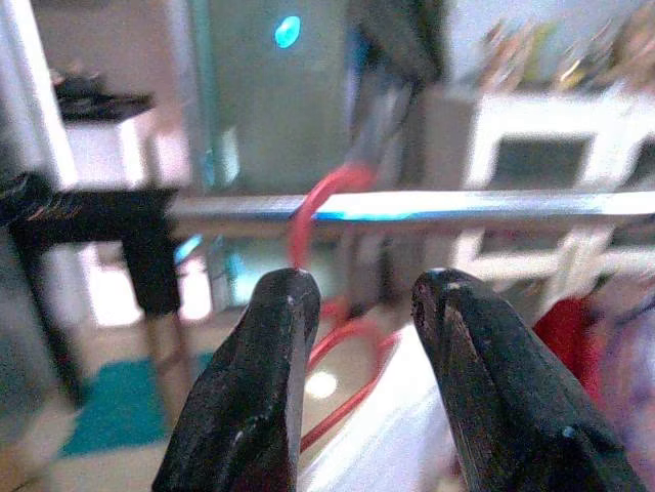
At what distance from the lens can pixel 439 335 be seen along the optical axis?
0.285 feet

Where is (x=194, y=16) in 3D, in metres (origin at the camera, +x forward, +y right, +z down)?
(0.942, -0.308, -0.520)

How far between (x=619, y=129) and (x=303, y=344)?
3.703 feet

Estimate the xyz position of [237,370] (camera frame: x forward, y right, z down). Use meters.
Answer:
(0.064, -0.014, 0.019)

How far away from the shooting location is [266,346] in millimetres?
67

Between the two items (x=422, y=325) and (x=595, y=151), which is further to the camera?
(x=595, y=151)

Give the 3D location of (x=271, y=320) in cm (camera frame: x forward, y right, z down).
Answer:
(7.4, -1.0, 1.3)

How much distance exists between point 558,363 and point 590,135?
108.5cm

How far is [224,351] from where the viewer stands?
0.225ft

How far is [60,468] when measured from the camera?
84.1cm

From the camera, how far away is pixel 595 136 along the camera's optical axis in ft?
3.128

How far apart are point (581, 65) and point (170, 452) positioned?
140.5 centimetres

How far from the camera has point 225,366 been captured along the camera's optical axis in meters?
0.065

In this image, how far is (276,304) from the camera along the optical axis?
7.9 cm

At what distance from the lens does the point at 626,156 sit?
0.966 meters

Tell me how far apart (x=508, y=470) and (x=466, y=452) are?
14 millimetres

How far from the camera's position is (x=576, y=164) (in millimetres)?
968

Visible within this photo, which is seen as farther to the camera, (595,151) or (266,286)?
(595,151)

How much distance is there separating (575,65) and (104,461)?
1.517 metres

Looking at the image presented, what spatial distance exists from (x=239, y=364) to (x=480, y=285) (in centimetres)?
5.1
